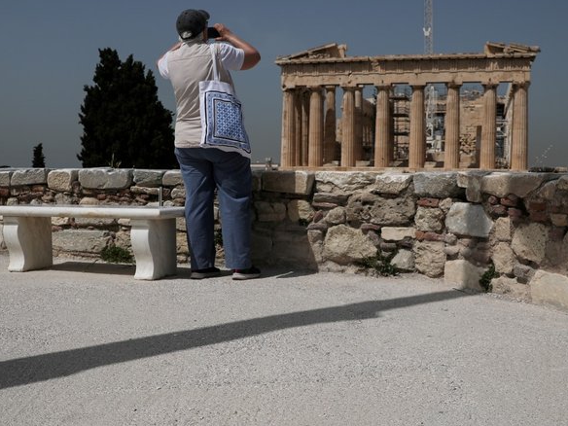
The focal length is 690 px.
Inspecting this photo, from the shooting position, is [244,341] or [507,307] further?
[507,307]

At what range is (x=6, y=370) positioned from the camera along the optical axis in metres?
3.38

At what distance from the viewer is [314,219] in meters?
6.18

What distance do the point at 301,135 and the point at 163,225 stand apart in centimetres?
3509

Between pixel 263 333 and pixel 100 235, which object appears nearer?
pixel 263 333

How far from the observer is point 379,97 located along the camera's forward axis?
1461 inches

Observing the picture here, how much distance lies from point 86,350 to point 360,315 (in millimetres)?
1772

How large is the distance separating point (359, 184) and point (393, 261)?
2.39 feet

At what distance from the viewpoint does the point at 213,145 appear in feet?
18.2

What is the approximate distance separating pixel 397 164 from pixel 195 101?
3504 cm

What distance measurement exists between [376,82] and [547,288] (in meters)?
33.2

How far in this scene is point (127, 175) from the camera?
683 centimetres

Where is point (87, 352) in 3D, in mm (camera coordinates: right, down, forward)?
(-1055, 747, 3659)

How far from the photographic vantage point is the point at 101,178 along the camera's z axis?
6.93 m

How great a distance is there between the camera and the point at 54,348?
3.74 metres

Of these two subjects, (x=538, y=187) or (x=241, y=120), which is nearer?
(x=538, y=187)

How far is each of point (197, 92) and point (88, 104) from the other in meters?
26.6

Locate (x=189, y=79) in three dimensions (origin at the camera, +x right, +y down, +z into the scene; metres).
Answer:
(-0.79, -1.12, 5.77)

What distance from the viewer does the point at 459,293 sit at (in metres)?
5.25

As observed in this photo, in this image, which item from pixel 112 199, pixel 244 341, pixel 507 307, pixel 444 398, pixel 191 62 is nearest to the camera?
pixel 444 398

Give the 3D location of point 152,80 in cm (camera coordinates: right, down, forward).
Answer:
(-603, -607, 3157)

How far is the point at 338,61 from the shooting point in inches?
1468

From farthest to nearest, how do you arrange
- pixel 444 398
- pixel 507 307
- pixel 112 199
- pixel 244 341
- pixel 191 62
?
1. pixel 112 199
2. pixel 191 62
3. pixel 507 307
4. pixel 244 341
5. pixel 444 398
